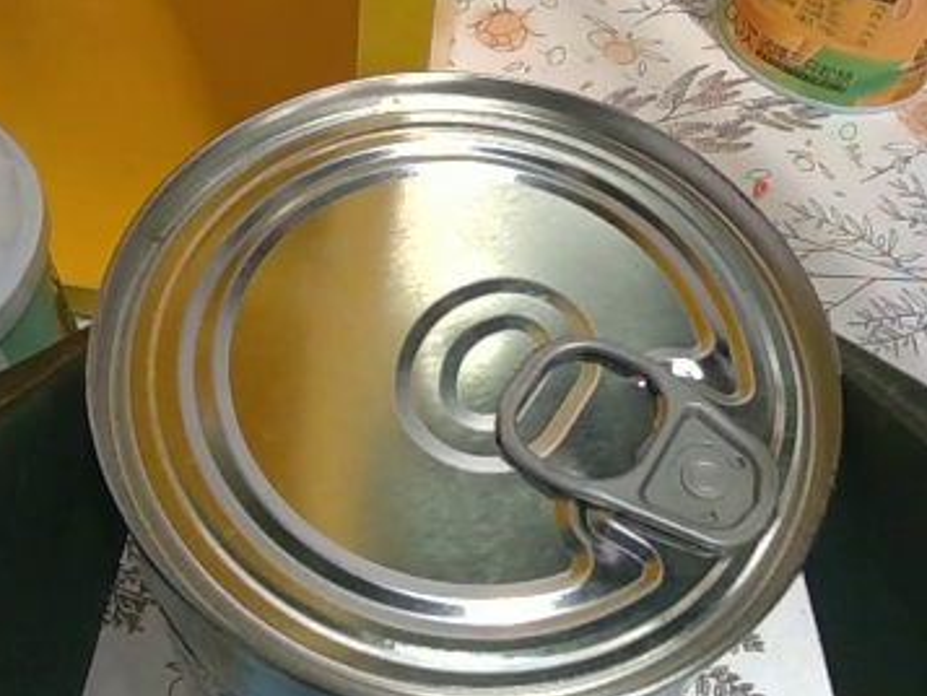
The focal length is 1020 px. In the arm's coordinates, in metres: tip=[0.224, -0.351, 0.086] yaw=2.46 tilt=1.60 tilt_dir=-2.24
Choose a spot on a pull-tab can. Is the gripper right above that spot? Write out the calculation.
Pull-tab can: pixel (421, 284)
Spot straight below the gripper: (452, 345)
Error right in the image ≈ -0.007 m
Error up in the image ≈ -0.010 m (as if seen from straight overhead; perspective puts the point's pixel above the landing spot)
Image right, in the arm's axes = (cos(yaw), sin(yaw)) = (cos(2.46), sin(2.46)) = (-0.777, 0.630)
Image up, in the arm's axes = (-sin(yaw), cos(yaw)) = (-0.630, -0.777)
Move = error right · image right + error up · image up = -0.007 · (-0.777, 0.630) + (-0.010) · (-0.630, -0.777) = (0.012, 0.003) m
Target = tip + move = (0.224, -0.351) + (0.012, 0.003) = (0.236, -0.348) m
Length of the move = √(0.012² + 0.003²) = 0.012 m
Lined up (within 0.02 m)? 0.012 < 0.02, so yes
